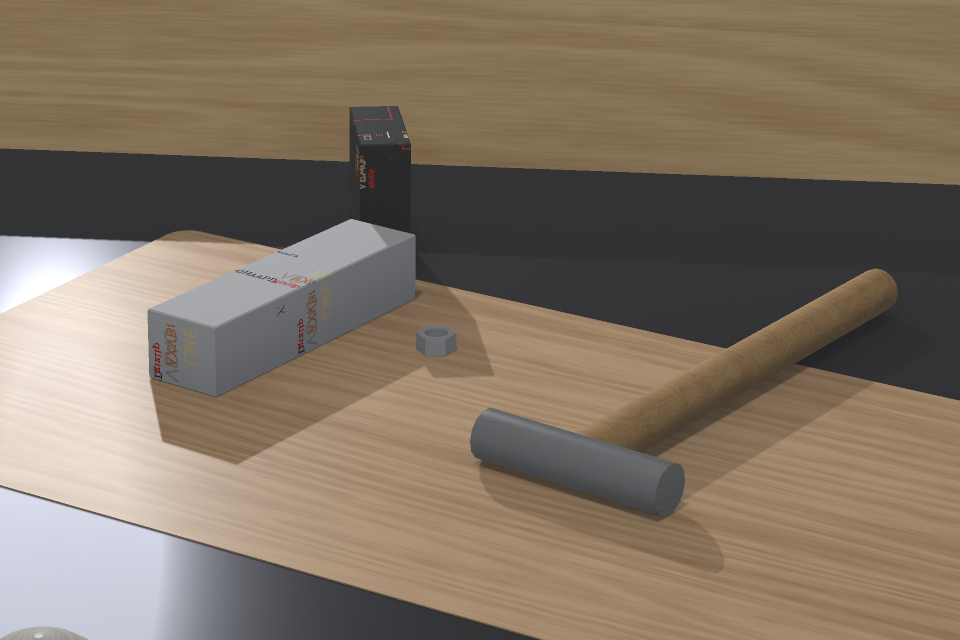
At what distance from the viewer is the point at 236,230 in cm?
177.5

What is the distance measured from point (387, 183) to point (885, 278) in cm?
29.3

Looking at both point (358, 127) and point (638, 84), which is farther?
point (638, 84)

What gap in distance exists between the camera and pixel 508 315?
1646 mm

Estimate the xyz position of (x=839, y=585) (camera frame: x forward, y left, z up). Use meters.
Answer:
(1.332, -0.165, -0.122)

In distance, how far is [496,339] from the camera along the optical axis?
1.611 metres

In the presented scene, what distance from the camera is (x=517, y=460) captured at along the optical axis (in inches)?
56.34

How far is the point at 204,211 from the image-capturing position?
1.807 meters

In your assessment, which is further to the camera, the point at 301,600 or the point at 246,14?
the point at 246,14

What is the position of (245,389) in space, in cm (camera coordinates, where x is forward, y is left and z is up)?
(153.9, 12.5, -3.7)

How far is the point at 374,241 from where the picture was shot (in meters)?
1.640

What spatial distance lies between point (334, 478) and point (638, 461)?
0.154 m

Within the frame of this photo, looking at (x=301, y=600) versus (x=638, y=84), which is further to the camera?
(x=638, y=84)

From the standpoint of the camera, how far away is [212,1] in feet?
6.275

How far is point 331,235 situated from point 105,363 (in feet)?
0.522

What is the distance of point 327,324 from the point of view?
5.244 feet

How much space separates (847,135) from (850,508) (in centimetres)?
54.9
